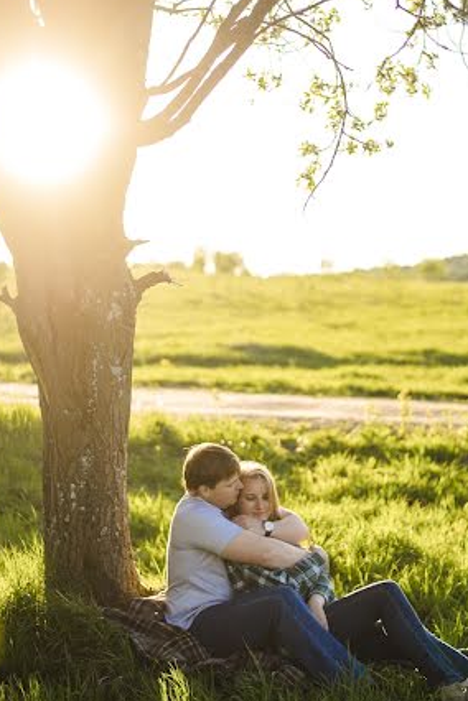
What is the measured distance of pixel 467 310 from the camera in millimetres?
41862

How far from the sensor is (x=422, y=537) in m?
7.16

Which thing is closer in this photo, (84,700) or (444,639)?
(84,700)

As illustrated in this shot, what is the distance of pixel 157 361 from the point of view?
25.2m

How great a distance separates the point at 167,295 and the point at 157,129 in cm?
3795

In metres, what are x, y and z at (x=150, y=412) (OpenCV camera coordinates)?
(-1.15, 0.85, 12.74)

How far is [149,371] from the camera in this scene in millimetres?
21203

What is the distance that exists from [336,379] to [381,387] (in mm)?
1696

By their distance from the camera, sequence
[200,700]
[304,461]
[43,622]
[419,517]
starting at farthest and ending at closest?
[304,461]
[419,517]
[43,622]
[200,700]

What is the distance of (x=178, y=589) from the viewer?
487cm

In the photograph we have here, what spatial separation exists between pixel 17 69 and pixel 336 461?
22.0 ft

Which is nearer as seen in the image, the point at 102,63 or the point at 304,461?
the point at 102,63

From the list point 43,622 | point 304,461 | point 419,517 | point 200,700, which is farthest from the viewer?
point 304,461

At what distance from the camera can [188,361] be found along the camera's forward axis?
82.8 ft

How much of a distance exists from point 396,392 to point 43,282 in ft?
47.7

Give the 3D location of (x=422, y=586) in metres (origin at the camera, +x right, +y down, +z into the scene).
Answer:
(1.25, 1.57, 6.09)

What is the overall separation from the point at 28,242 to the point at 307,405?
1103cm

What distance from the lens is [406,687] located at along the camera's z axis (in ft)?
14.5

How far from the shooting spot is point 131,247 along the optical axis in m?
5.38

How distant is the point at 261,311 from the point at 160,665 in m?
36.6

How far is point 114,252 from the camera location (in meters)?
5.29

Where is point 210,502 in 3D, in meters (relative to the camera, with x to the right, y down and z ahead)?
(-0.13, 0.82, 4.98)

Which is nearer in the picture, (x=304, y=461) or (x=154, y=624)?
(x=154, y=624)
